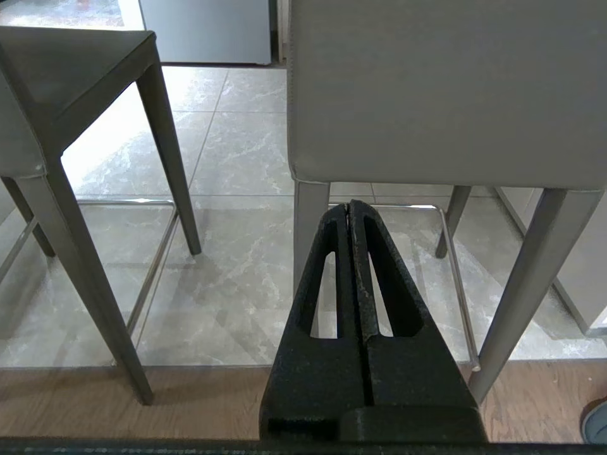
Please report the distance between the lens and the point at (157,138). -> 0.85 metres
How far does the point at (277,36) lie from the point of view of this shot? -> 2.10 metres
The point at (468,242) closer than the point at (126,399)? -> No
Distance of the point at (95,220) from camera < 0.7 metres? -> No
